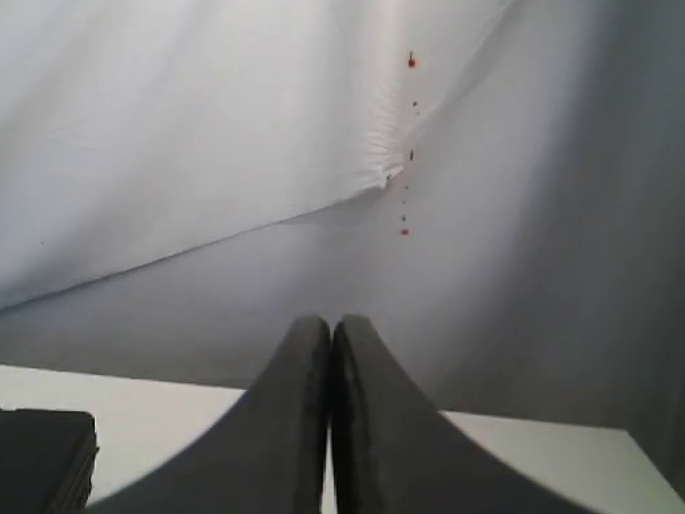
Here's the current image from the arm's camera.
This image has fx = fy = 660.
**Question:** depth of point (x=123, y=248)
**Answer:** 101.0cm

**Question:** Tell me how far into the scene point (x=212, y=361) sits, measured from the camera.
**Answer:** 106.3cm

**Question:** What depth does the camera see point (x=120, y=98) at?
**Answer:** 94.8cm

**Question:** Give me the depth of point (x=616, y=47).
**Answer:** 92.9cm

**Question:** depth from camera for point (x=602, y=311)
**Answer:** 103.3cm

